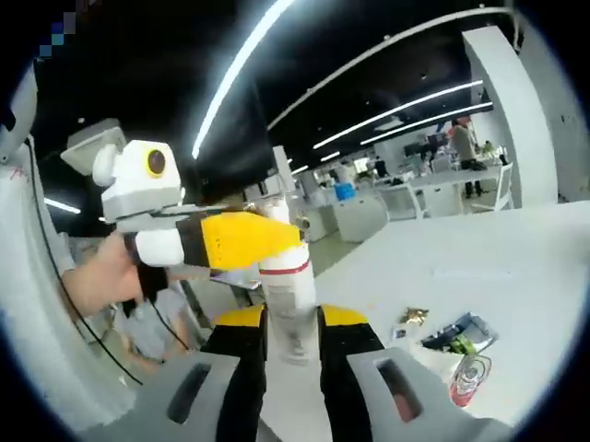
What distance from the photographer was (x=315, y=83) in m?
2.597

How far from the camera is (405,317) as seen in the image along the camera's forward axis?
0.378 m

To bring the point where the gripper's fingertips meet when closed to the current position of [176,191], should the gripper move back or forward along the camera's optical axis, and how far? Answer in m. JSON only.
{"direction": "forward", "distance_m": 0.036}

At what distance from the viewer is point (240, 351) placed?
2.55 inches

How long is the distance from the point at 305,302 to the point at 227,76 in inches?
97.46

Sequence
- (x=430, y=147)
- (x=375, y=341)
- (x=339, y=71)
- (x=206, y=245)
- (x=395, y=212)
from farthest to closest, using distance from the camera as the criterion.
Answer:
(x=430, y=147)
(x=339, y=71)
(x=395, y=212)
(x=206, y=245)
(x=375, y=341)

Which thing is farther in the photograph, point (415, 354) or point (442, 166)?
point (442, 166)

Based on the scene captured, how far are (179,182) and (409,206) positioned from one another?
2139mm

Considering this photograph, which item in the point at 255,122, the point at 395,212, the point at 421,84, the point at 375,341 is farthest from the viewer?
the point at 421,84

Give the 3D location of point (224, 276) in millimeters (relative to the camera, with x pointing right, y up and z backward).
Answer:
(-284, -232, -762)

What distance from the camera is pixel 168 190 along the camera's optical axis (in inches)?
5.99

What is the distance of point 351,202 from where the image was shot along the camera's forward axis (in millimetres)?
2886

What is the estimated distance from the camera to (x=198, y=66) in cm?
147.4

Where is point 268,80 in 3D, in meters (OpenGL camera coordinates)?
(-0.352, 2.112, -2.352)

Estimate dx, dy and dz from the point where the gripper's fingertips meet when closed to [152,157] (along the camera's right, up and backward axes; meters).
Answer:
(-0.132, 0.110, -0.003)

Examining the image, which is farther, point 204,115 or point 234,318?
point 204,115

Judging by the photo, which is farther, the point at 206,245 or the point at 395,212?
the point at 395,212

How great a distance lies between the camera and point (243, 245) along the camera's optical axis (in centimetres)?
9.0

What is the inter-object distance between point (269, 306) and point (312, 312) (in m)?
0.027

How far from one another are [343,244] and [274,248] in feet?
10.706

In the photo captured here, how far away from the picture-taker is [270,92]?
266.4 centimetres

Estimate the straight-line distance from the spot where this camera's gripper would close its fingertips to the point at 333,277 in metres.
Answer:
0.658

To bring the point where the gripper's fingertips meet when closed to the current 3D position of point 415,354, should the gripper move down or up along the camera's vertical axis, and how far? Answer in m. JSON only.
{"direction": "down", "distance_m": 0.207}

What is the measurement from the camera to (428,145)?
12.387ft

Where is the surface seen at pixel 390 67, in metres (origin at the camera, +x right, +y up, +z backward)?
(1.702, 2.675, -2.267)

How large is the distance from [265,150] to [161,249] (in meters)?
0.527

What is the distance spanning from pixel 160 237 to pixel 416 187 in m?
2.631
